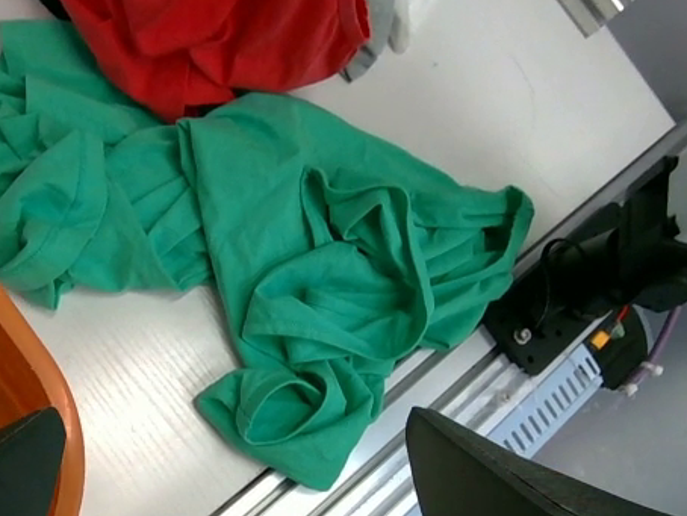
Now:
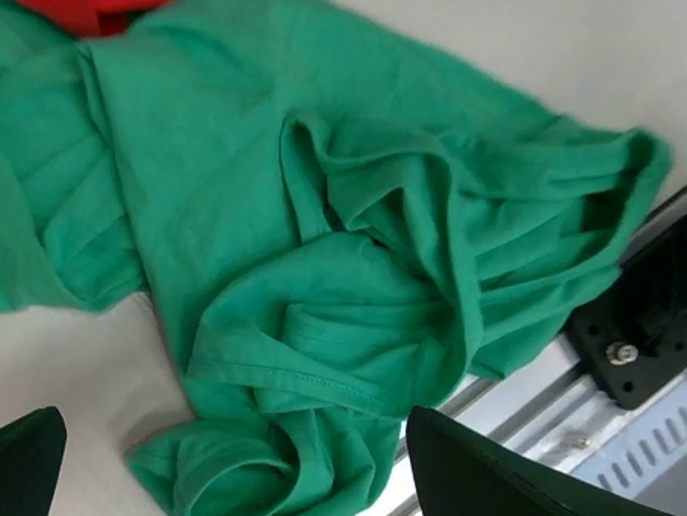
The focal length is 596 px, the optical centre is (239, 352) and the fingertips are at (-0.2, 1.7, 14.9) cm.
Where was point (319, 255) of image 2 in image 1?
[327, 253]
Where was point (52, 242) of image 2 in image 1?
[152, 243]
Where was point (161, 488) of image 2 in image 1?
[226, 415]
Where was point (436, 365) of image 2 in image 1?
[406, 329]
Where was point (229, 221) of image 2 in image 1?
[269, 232]
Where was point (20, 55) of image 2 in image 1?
[132, 129]
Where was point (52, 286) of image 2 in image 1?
[154, 269]
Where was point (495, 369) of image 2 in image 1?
[443, 342]
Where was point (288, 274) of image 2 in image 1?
[308, 265]
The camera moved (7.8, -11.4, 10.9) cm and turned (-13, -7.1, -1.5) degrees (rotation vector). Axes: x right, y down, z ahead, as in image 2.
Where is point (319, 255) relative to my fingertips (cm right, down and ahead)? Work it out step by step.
In image 1: (327, 253)
Lens distortion: small
Without the rotation = (327, 253) rotated by (13, 7.1, 1.5) degrees = (418, 104)
Shift in y = 104 - 255 = -151 px
Pixels from centre = 104 - 352 = -248 px
Depth = (focal length * move down - pixels from centre * move ahead) / shift = (596 * (-11.4) - (-248) * 10.9) / (-151) = (-6794.4 - (-2703.2)) / (-151) = -4091.2 / (-151) = 27.1 cm
Right of the camera = (x - centre x) * depth / focal length = (319 - 239) * 27.1 / 596 = 3.6 cm
Down from the camera = (y - centre y) * depth / focal length = (255 - 352) * 27.1 / 596 = -4.4 cm
Offset = (right, down, depth) - fingertips = (3.6, -4.4, 27.1) - (-0.2, 1.7, 14.9) = (3.8, -6.1, 12.2) cm
Between the fingers? no
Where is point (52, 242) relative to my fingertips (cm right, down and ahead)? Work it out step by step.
In image 1: (152, 243)
Lens distortion: small
Without the rotation = (152, 243) rotated by (13, 7.1, 1.5) degrees = (228, 95)
Shift in x = 228 - 52 = 176 px
Pixels from centre = 228 - 239 = -11 px
Depth = (focal length * move right - pixels from centre * move ahead) / shift = (596 * 7.8 - (-11) * 10.9) / 176 = (4648.8 - (-119.9)) / 176 = 4768.7 / 176 = 27.1 cm
Right of the camera = (x - centre x) * depth / focal length = (52 - 239) * 27.1 / 596 = -8.5 cm
Down from the camera = (y - centre y) * depth / focal length = (242 - 352) * 27.1 / 596 = -5.0 cm
Offset = (right, down, depth) - fingertips = (-8.5, -5.0, 27.1) - (-0.2, 1.7, 14.9) = (-8.3, -6.7, 12.2) cm
Between the fingers? no
